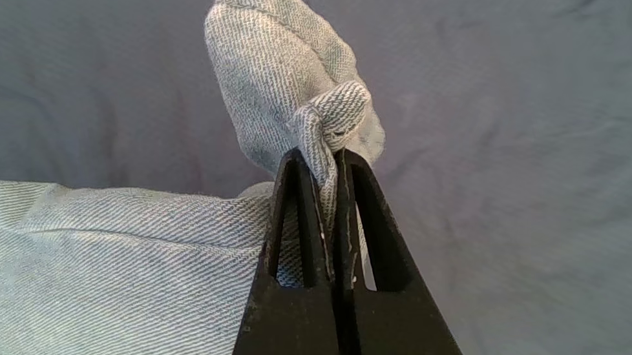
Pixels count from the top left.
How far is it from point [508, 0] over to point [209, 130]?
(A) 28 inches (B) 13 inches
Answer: (B)
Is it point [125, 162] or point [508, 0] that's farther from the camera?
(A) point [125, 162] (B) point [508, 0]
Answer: (B)
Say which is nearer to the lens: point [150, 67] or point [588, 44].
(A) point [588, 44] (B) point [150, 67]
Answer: (B)
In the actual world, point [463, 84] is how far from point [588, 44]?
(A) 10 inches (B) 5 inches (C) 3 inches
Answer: (B)
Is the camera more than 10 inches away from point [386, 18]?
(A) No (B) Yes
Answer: (B)
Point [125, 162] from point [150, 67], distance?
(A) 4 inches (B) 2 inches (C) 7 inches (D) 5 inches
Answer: (A)
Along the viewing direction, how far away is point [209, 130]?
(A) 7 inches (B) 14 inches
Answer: (B)
